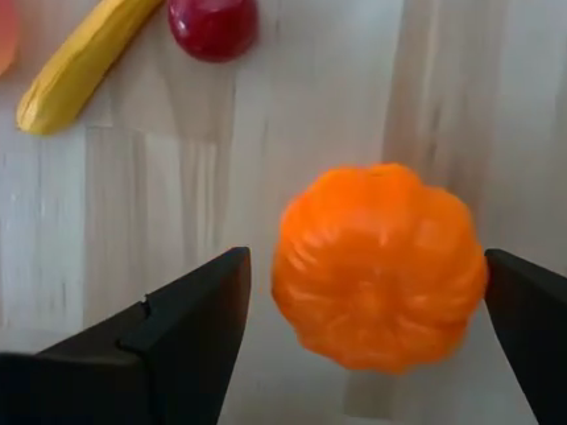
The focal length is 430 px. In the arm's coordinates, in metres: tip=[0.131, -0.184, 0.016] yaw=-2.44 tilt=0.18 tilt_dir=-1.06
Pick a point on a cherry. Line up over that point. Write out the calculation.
Cherry: pixel (210, 12)
Where the gripper would land: (368, 266)
Gap right in the image ≈ -0.039 m
Gap up in the image ≈ 0.061 m
Image right, in the arm's axes = (cos(yaw), sin(yaw)) = (cos(-2.44), sin(-2.44)) = (-0.764, -0.645)
Image up, in the arm's axes = (-sin(yaw), cos(yaw)) = (0.645, -0.764)
Move = gap right × image right + gap up × image up = -0.039 × (-0.764, -0.645) + 0.061 × (0.645, -0.764) = (0.069, -0.021) m
Goal = tip + move = (0.131, -0.184) + (0.069, -0.021) = (0.200, -0.205) m
Distance to move = √(0.069² + (-0.021)²) = 0.072 m
Lined up to begin with (within 0.02 m)? 0.072 ≥ 0.02, so no
